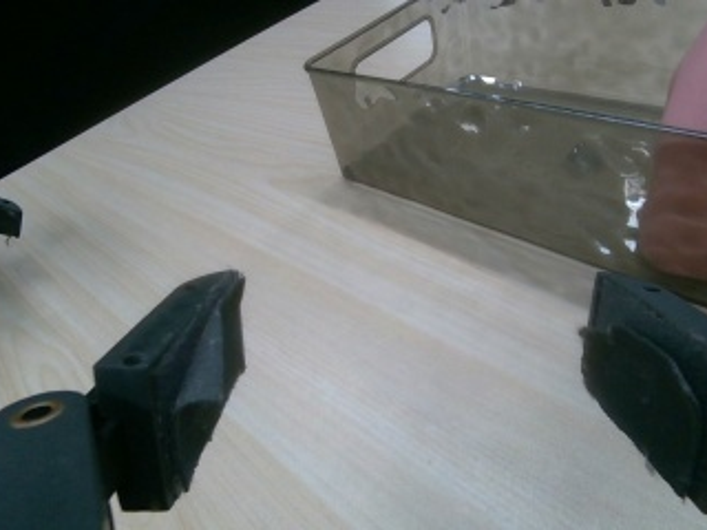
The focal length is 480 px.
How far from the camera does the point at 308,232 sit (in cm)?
28.7

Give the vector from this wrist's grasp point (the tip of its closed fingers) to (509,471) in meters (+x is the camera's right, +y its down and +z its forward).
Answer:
(0.042, 0.065, 0.053)

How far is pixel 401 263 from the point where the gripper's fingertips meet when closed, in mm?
139

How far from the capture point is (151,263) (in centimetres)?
30.6

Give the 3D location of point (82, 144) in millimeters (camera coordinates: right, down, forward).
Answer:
(-265, -118, 477)

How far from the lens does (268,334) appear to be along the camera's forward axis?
0.239 metres

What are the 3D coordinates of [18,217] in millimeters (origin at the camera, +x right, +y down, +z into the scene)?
(-219, -31, 320)

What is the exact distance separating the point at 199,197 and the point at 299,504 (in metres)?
0.239

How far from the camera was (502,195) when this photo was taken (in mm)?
225

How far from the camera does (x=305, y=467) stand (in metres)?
0.185

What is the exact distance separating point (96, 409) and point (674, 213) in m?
0.189

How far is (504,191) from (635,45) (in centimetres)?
15.2

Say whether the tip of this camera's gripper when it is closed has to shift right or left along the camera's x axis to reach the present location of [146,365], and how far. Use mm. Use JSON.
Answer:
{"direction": "left", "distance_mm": 40}

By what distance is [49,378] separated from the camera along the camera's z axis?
255 millimetres

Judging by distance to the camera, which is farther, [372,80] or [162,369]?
[372,80]

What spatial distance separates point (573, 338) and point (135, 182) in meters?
0.344

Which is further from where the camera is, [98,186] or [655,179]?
[98,186]

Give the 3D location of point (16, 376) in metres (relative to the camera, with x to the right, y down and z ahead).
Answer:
(-0.181, 0.060, 0.262)

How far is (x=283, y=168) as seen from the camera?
34.9 cm

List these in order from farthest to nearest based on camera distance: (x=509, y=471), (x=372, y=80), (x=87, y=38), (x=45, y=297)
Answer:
(x=87, y=38), (x=45, y=297), (x=372, y=80), (x=509, y=471)

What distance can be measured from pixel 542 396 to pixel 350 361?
8.1cm

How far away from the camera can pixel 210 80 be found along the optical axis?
1.704 feet

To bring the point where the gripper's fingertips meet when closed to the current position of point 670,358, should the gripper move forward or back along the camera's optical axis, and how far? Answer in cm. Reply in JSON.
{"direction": "back", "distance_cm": 3.9}

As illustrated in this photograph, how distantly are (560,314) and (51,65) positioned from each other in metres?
0.871

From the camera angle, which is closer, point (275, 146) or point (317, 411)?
point (317, 411)

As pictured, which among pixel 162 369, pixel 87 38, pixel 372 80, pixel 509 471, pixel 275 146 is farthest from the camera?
pixel 87 38

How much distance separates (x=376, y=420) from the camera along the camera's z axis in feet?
0.628
